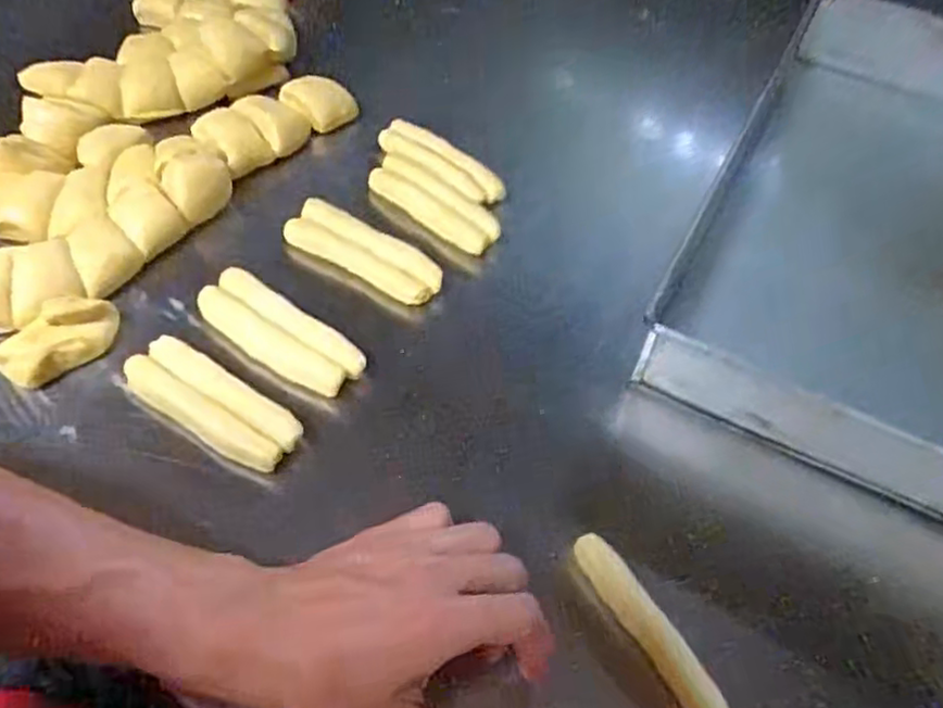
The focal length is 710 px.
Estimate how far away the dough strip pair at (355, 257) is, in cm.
45.7
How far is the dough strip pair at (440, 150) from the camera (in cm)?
51.5
